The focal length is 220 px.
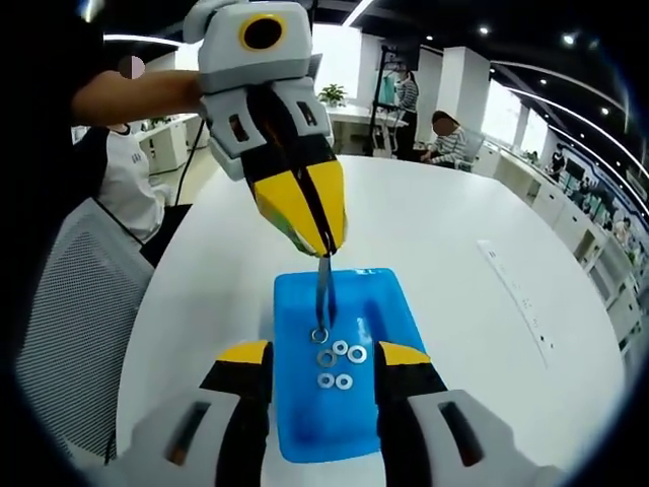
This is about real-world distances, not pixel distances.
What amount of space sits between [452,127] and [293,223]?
2.154m

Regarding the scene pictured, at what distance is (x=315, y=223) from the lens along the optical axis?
10.7 cm

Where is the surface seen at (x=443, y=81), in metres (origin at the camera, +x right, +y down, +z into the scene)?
(2.240, -3.172, 2.694)

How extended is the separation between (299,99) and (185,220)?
13.55 inches

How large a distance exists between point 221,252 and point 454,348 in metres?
0.341

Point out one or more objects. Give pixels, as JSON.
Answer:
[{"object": "container", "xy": [303, 432]}, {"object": "mesh chair", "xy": [60, 335]}, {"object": "tweezers", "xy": [325, 289]}]

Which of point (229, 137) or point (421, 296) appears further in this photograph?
point (421, 296)

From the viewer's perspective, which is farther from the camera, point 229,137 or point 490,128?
point 490,128

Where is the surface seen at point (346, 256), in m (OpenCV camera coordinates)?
(0.029, 0.012, 0.306)

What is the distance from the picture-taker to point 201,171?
237.7 centimetres

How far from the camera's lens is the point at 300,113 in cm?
11.8

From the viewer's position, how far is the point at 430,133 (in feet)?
11.702

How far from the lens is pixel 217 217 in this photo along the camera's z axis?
0.358m

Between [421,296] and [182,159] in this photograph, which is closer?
[421,296]

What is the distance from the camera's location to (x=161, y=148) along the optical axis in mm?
2221

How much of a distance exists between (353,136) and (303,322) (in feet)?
9.082

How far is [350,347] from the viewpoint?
7.94 inches

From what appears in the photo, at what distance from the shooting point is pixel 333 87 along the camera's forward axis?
2.372 meters
